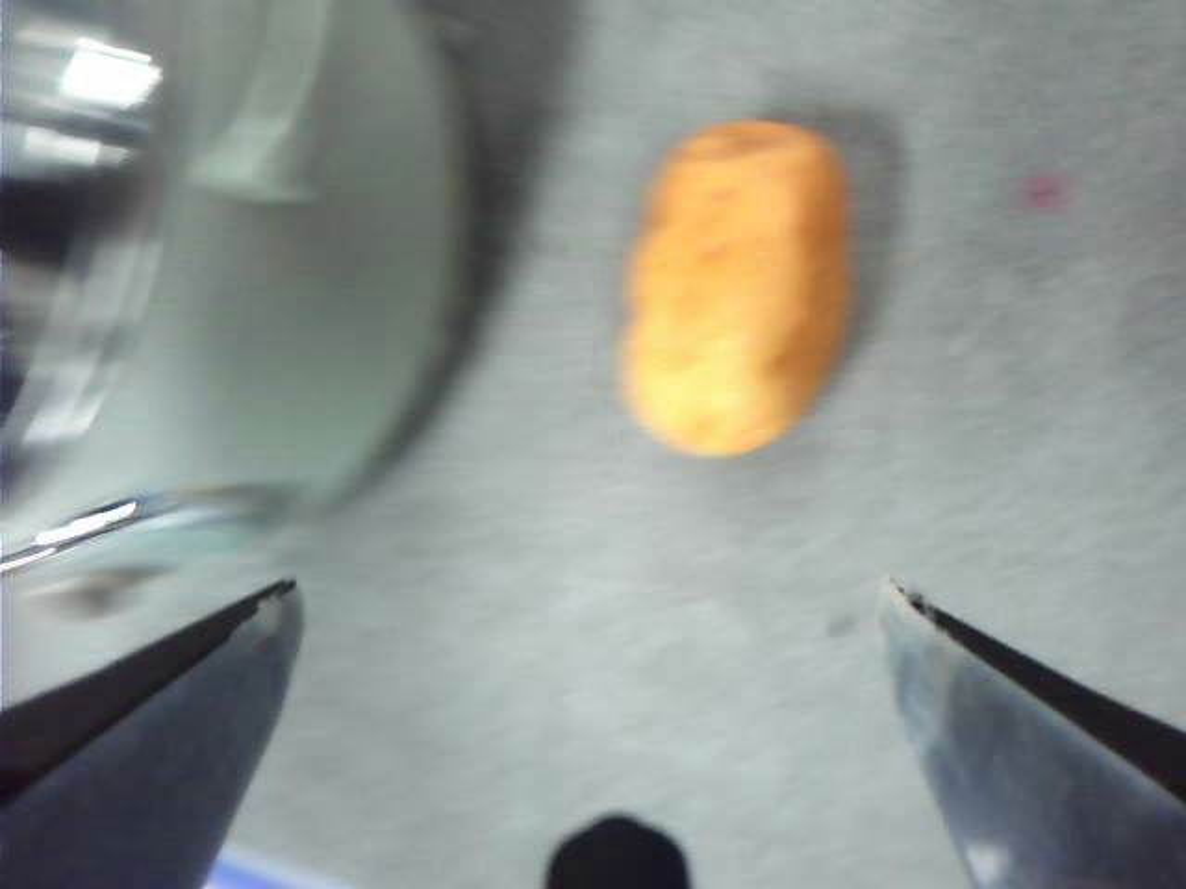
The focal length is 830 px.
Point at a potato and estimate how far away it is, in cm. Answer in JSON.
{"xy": [738, 267], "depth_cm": 22.3}
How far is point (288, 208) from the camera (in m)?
0.23
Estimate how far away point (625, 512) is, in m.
0.29
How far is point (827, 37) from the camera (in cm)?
26.3
